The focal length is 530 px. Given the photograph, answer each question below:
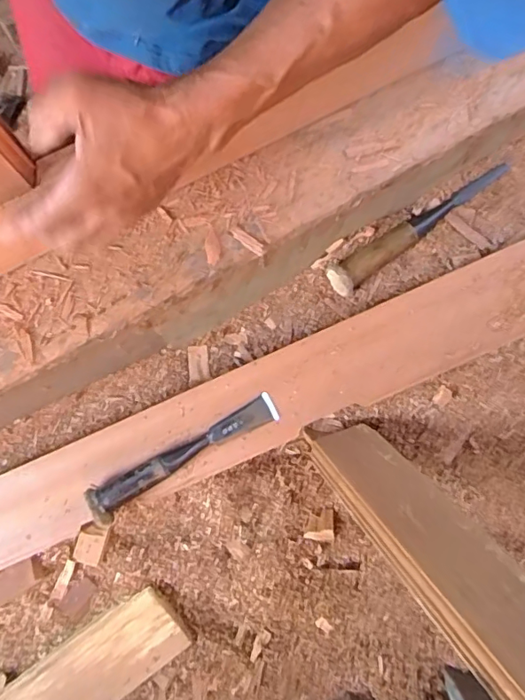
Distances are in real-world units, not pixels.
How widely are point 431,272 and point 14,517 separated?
0.596 metres

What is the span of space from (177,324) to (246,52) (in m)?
0.333

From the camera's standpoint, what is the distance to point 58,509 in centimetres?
63.1

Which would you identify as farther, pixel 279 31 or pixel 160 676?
pixel 160 676

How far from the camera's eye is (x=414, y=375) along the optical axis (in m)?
0.617

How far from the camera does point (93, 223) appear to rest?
383 millimetres

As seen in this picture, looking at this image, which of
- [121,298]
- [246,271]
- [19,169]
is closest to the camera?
[19,169]

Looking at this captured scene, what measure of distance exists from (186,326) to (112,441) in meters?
0.164

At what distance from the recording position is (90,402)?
680 millimetres

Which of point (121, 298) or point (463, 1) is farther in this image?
point (121, 298)

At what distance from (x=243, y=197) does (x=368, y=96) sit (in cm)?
16.4

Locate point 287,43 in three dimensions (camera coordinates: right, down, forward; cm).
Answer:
(1.6, -19.4, 33.4)

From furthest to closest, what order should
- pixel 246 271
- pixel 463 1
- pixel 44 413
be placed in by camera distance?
1. pixel 44 413
2. pixel 246 271
3. pixel 463 1

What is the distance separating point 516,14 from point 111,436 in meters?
0.555

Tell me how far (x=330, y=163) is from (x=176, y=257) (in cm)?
17.6

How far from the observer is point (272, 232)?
0.505 metres

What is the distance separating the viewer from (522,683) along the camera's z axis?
0.361 meters

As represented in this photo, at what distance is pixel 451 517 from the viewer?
19.38 inches

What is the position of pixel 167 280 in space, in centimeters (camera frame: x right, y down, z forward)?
(-8.9, -6.5, 49.4)

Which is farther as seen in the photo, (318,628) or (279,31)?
(318,628)

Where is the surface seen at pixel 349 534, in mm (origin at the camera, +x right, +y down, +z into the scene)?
(106, 224, 638)

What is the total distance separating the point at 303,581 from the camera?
62.7 cm

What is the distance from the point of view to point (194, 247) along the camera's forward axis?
1.634ft
